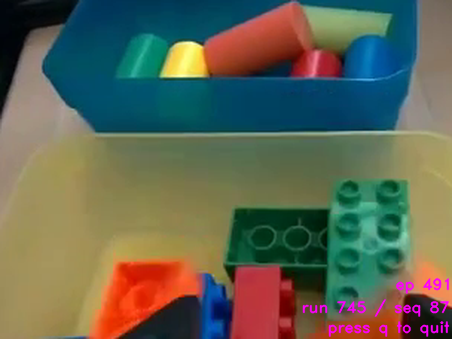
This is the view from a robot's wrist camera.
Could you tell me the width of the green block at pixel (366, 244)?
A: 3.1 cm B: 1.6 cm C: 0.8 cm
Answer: A
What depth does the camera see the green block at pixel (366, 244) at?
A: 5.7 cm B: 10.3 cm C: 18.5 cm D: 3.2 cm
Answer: C
